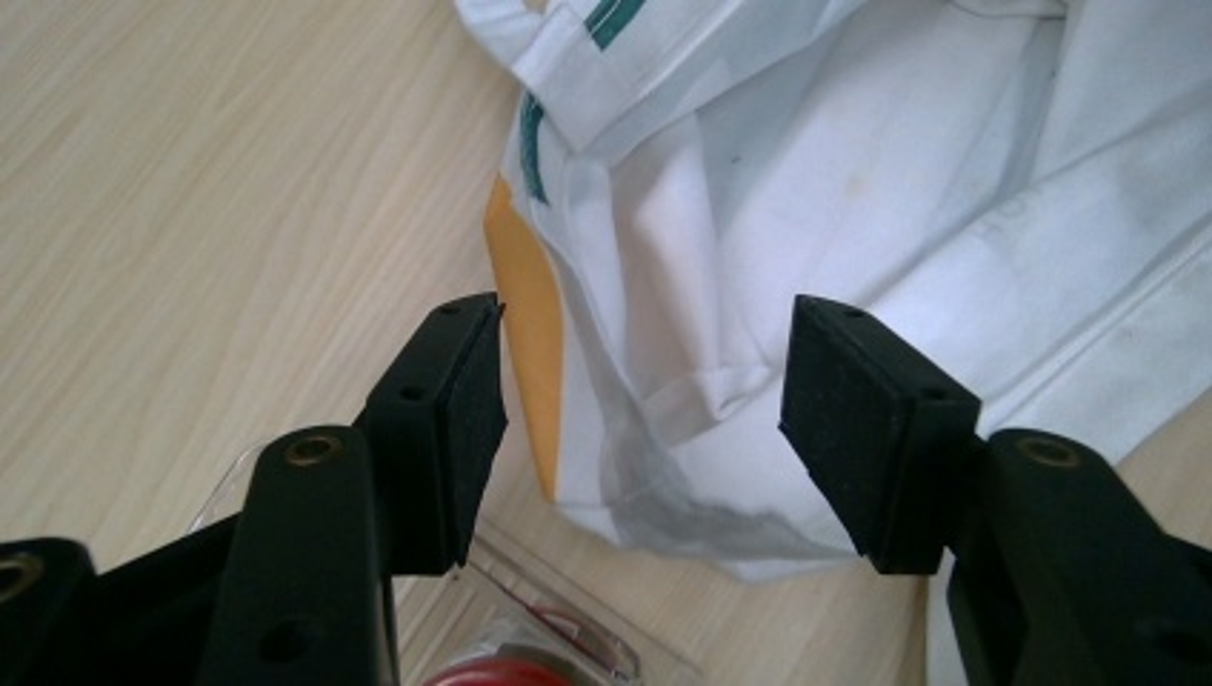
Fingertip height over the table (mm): 127
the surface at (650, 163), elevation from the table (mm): 28
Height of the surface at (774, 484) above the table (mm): 37
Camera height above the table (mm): 237
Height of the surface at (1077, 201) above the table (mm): 25
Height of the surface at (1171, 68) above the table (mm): 33
